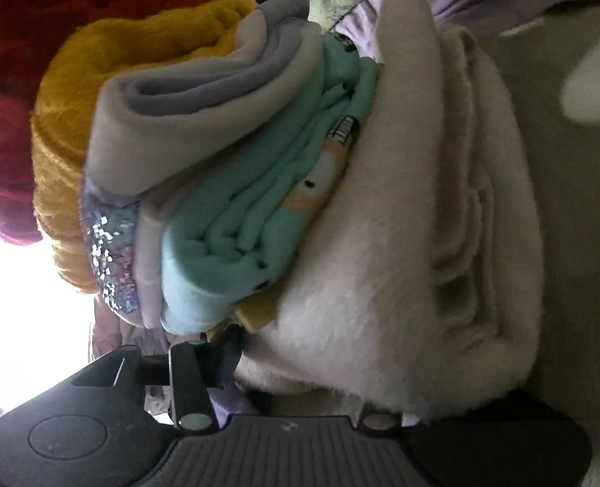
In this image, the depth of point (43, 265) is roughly 1.42 meters.
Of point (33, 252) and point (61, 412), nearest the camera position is point (61, 412).
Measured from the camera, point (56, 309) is 1.43 meters away.
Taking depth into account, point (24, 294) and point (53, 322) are 0.27 meters apart.
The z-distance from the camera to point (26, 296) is 1.34 meters.
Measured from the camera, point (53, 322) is 1.40 meters away.
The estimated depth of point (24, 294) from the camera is 1.34 meters.
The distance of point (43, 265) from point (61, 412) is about 2.04 meters.
